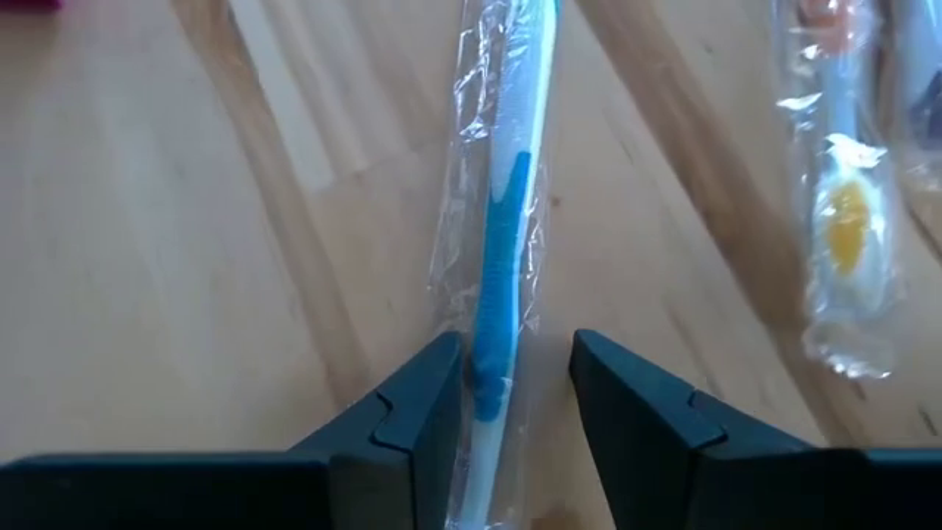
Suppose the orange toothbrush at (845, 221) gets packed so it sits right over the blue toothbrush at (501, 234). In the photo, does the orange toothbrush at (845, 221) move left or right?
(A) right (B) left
B
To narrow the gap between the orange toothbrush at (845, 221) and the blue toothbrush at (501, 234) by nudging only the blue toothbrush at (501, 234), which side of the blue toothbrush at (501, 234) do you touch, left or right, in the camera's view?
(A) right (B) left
B
